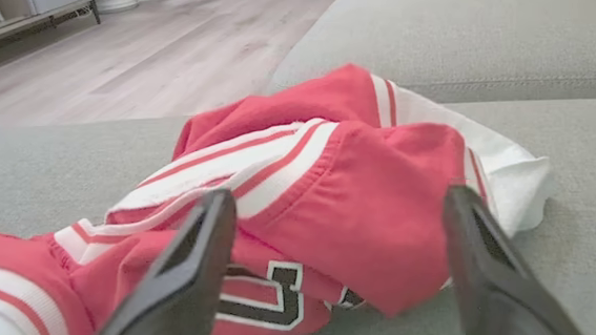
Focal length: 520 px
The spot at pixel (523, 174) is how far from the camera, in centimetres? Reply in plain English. From where the picture was taken, the spot at pixel (523, 174) is about 24.8 cm away.
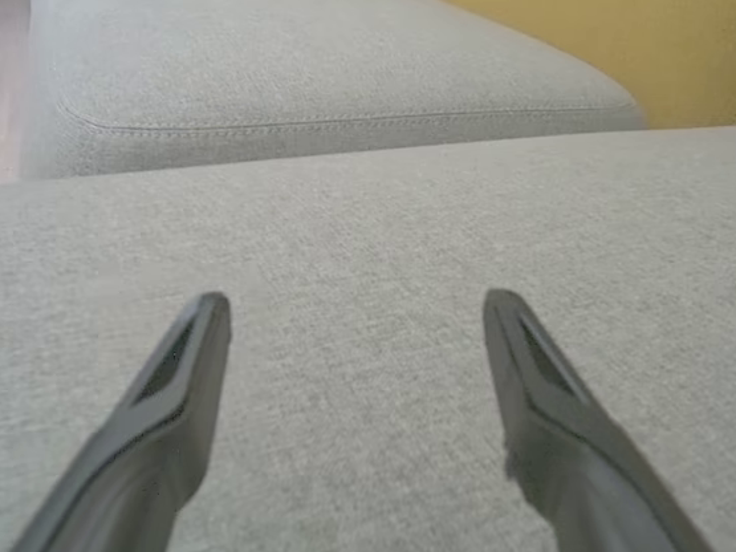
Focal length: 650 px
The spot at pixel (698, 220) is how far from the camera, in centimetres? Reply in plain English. From where the picture was taken, the spot at pixel (698, 220) is about 25.4 cm away.
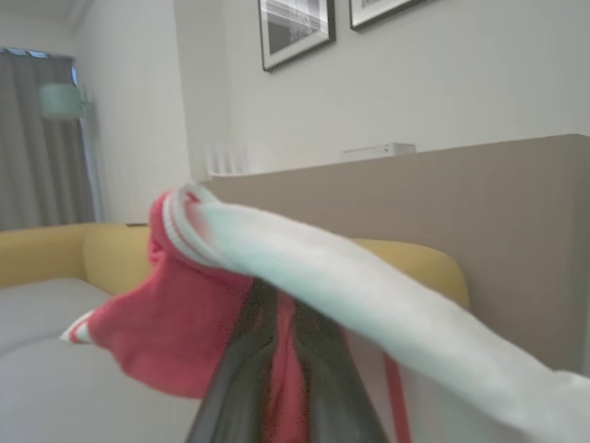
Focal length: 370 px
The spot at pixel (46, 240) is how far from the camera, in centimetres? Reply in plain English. From where the picture was taken, the spot at pixel (46, 240) is about 223.6 cm away.
